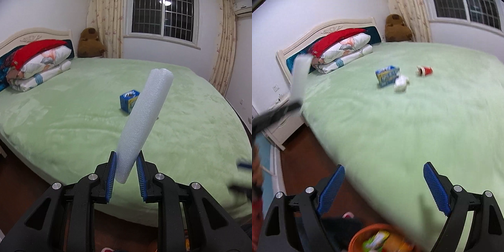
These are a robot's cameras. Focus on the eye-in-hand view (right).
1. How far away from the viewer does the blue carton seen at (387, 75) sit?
400 mm
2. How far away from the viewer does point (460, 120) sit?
213 mm
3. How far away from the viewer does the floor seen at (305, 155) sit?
1036 mm
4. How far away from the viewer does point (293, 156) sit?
1068 mm
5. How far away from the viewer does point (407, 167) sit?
179 mm
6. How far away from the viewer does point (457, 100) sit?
268 mm
